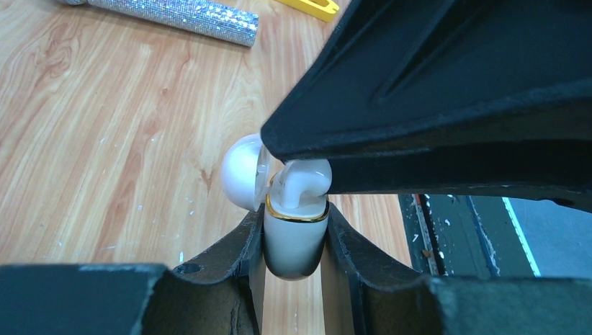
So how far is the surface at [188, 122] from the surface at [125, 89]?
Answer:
Taking depth into account, the surface at [188, 122] and the surface at [125, 89] are 7.0 centimeters apart.
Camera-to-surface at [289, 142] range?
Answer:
Looking through the camera, the surface at [289, 142] is about 8.3 centimeters away.
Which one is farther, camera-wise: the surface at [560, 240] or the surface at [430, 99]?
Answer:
Depth comparison of the surface at [560, 240] and the surface at [430, 99]: the farther is the surface at [560, 240].
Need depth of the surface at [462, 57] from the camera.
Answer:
The surface at [462, 57] lies at roughly 6.4 centimeters from the camera.
